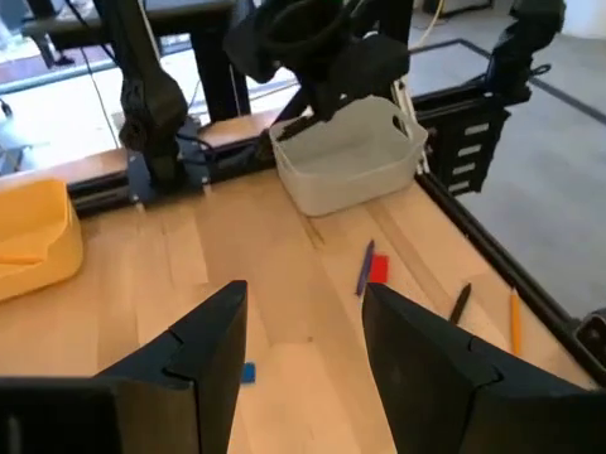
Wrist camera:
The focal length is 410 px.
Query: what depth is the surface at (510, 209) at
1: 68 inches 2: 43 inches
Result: 1
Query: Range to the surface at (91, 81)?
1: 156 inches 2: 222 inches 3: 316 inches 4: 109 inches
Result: 4
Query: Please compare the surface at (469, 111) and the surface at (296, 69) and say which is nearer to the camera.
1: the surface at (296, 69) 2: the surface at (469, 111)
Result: 1
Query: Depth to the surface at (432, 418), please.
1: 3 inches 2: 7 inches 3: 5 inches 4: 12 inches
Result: 1
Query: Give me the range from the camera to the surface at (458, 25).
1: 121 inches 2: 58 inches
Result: 1
